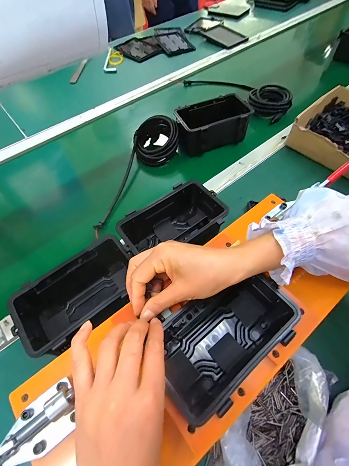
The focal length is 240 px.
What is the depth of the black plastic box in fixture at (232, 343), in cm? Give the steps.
Endpoints: (274, 284), (167, 394)
True size ≈ 19.9 cm
Size in pixels = sqrt((274 - 167)^2 + (394 - 284)^2) = 153 px
Depth = focal length * true size / size in pixels = 240 * 19.9 / 153 = 31.2 cm
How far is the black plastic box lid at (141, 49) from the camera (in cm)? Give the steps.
Endpoints: (123, 56), (157, 40)
True size ≈ 14.2 cm
Size in pixels = sqrt((157 - 123)^2 + (56 - 40)^2) = 38 px
Depth = focal length * true size / size in pixels = 240 * 14.2 / 38 = 89.7 cm
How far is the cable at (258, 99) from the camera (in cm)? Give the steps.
Endpoints: (184, 80), (277, 121)
True size ≈ 30.6 cm
Size in pixels = sqrt((277 - 184)^2 + (121 - 80)^2) = 102 px
Depth = focal length * true size / size in pixels = 240 * 30.6 / 102 = 72.0 cm
